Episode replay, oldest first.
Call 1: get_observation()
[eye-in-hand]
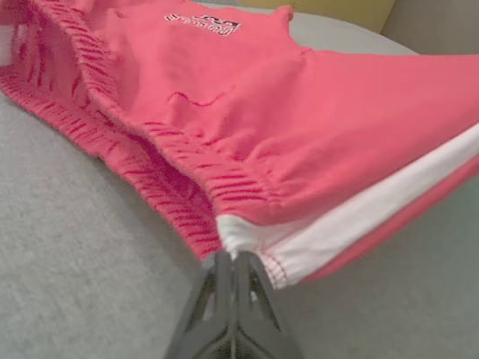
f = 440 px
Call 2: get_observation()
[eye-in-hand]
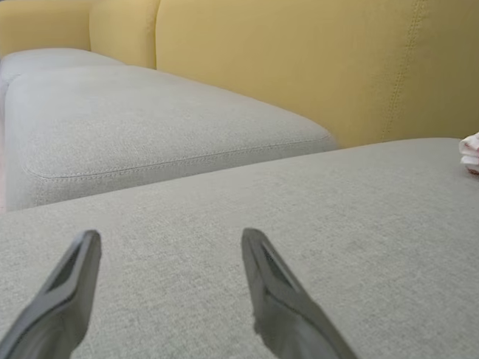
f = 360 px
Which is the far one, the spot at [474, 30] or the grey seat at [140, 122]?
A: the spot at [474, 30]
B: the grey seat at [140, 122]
A
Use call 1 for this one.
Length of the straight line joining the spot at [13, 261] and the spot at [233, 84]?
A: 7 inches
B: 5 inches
B
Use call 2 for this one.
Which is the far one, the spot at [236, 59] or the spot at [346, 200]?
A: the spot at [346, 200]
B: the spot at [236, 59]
B
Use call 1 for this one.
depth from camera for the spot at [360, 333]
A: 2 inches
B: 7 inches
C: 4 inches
B
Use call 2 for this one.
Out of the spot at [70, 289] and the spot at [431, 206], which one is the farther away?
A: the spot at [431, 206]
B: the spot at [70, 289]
A
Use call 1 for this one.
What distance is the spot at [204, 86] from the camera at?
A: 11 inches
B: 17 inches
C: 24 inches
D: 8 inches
D
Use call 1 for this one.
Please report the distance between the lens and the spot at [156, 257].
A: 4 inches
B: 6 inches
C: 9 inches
B
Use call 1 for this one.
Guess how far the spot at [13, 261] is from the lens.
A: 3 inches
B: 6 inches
B
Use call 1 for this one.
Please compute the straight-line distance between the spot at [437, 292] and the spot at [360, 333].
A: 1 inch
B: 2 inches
B
